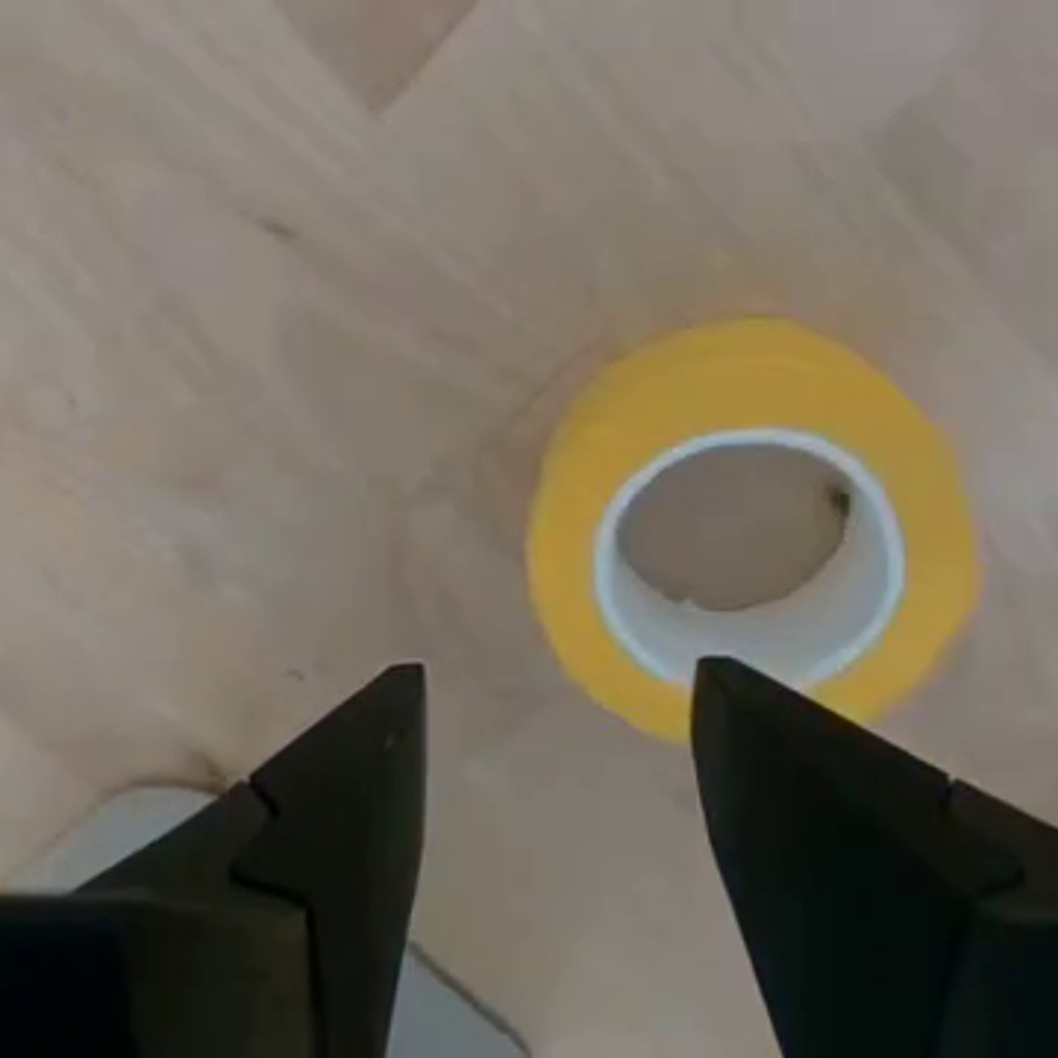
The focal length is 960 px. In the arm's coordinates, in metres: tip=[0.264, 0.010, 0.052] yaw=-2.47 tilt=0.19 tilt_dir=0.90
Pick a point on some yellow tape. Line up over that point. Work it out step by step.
Yellow tape: pixel (750, 565)
Going straight down, the gripper lands at: (581, 573)
Gap right in the image: about 0.027 m
Gap up in the image: about -0.008 m
Image right, in the arm's axes = (cos(yaw), sin(yaw)) = (cos(-2.47), sin(-2.47)) = (-0.783, -0.622)
Image up, in the arm's axes = (-sin(yaw), cos(yaw)) = (0.622, -0.783)
Move = gap right * image right + gap up * image up = 0.027 * (-0.783, -0.622) + (-0.008) * (0.622, -0.783) = (-0.026, -0.011) m
Target = tip + move = (0.264, 0.010) + (-0.026, -0.011) = (0.238, -0.001) m
Distance to move = sqrt((-0.026)^2 + (-0.011)^2) = 0.028 m
Lined up to begin with (within 0.02 m)? 0.028 >= 0.02, so no
